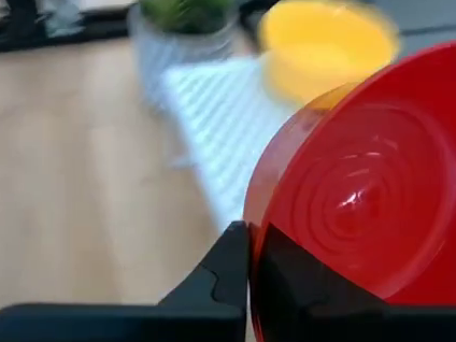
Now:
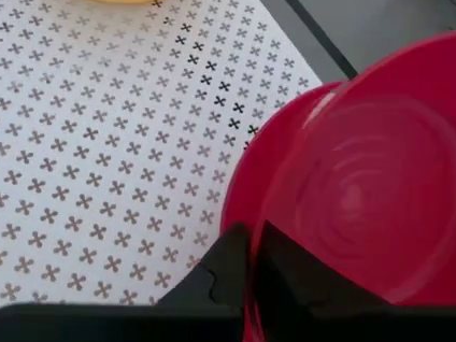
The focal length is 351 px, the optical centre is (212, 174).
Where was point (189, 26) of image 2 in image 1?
hidden
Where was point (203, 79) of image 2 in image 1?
hidden
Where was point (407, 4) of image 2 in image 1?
out of view
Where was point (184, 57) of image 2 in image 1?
hidden
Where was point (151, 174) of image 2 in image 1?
hidden
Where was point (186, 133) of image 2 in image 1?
hidden
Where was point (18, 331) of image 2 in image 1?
on the gripper
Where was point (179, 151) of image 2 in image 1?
hidden
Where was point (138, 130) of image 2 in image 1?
hidden
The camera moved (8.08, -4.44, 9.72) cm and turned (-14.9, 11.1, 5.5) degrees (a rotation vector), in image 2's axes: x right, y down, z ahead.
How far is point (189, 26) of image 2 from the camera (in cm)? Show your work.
In image 1: hidden, so can't triangulate
Estimated depth ≈ 21.6 cm
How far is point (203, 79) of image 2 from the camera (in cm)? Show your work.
In image 1: hidden, so can't triangulate
Estimated depth ≈ 20.2 cm
